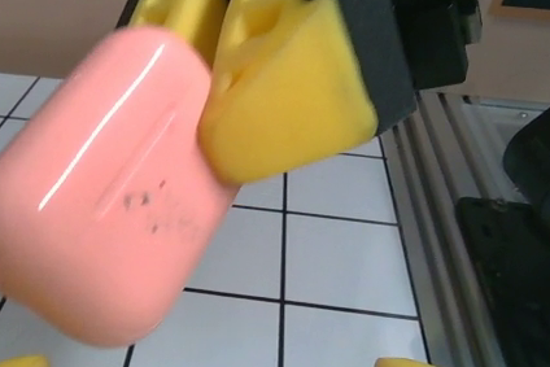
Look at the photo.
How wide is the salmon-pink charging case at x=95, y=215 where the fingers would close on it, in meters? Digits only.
0.056
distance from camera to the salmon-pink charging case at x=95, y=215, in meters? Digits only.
0.081
